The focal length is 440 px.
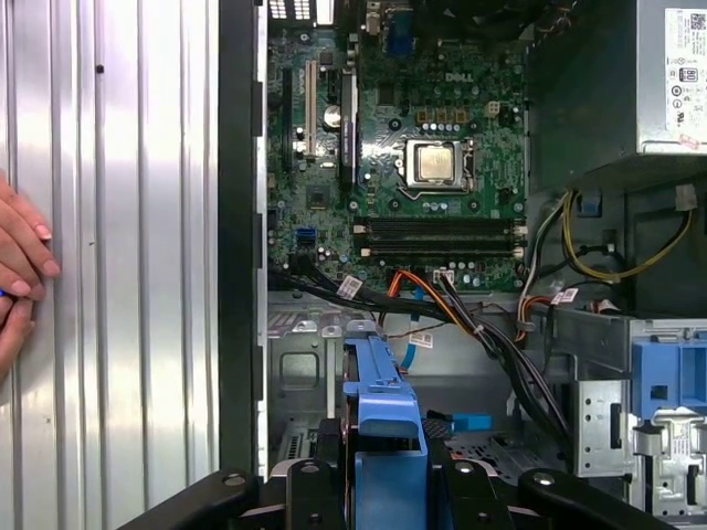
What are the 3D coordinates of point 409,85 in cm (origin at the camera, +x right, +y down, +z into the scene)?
(5.5, -17.6, 41.3)

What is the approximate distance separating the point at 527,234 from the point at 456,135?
118mm

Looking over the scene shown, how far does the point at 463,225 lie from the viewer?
0.411 m

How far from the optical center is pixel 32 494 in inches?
16.09

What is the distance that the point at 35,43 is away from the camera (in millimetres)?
411

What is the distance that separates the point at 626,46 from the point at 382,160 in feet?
0.664

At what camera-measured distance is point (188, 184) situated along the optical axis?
0.418m

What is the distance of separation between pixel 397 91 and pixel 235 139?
0.220 m

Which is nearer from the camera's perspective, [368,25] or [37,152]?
[368,25]

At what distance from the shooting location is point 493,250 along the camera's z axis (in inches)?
16.20

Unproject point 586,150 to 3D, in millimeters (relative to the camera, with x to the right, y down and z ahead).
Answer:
(180, -93, 334)

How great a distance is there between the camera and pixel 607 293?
1.354 feet

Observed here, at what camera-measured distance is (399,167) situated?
0.411 meters

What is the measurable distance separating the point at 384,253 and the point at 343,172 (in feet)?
0.273

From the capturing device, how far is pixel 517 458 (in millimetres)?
392

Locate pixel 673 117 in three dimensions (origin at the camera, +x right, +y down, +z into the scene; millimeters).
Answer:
(207, -99, 278)

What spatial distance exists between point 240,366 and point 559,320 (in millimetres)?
254

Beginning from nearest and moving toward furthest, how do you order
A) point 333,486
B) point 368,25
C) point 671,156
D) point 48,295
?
point 333,486 < point 671,156 < point 368,25 < point 48,295

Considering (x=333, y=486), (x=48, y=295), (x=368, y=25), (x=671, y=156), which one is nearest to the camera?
(x=333, y=486)

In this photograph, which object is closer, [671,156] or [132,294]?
[671,156]

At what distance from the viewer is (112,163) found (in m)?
0.415

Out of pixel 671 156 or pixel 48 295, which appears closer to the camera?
pixel 671 156

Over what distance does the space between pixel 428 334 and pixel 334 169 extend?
0.173m
